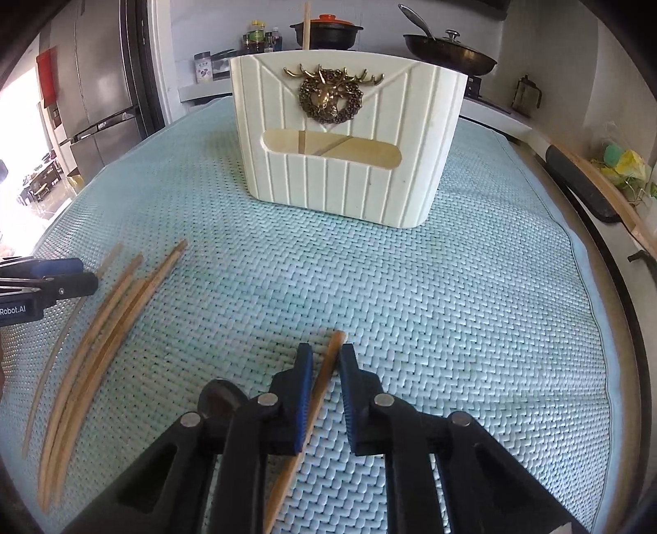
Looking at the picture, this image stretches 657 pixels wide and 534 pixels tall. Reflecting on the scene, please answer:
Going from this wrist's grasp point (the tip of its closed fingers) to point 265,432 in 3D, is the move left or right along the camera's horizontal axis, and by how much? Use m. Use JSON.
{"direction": "left", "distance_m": 0.019}

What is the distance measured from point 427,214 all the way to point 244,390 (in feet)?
0.586

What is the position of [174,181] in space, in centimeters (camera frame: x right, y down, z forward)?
(-17.4, -12.0, 23.8)

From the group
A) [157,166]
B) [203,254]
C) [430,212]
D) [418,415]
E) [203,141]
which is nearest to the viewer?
[418,415]

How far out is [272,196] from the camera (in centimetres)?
19.7

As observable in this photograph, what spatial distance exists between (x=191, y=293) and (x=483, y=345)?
7.35 inches

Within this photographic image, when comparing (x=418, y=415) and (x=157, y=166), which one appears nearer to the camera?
(x=418, y=415)

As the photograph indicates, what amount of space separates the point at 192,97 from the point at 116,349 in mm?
817

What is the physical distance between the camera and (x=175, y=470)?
0.044 meters

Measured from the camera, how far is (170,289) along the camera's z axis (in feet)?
0.488

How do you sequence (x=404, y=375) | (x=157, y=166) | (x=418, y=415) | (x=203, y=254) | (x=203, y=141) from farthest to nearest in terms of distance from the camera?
(x=203, y=141) > (x=157, y=166) > (x=203, y=254) > (x=404, y=375) > (x=418, y=415)

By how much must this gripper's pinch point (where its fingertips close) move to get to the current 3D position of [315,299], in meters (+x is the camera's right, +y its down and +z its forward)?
(-0.006, -0.028, 0.018)

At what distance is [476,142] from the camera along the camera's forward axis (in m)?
0.353

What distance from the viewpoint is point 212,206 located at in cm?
20.6

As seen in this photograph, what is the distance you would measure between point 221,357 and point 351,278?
90 millimetres

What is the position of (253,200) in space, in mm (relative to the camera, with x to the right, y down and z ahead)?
(-63, -74, 209)

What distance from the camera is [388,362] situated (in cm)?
12.6

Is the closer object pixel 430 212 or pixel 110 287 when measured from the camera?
pixel 110 287

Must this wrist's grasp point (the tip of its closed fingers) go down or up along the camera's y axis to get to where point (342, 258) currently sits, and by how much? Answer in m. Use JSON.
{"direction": "up", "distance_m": 0.053}

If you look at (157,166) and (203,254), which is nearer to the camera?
(203,254)

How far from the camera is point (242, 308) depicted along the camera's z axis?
142 millimetres

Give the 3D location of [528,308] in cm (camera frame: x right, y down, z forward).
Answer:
(15.6, 1.8, 14.6)

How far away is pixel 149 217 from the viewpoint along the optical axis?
0.199 m

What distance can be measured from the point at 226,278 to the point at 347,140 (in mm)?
117

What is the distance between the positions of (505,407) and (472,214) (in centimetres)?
17.7

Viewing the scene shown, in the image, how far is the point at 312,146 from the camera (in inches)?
5.95

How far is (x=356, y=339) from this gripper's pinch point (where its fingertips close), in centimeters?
1.8
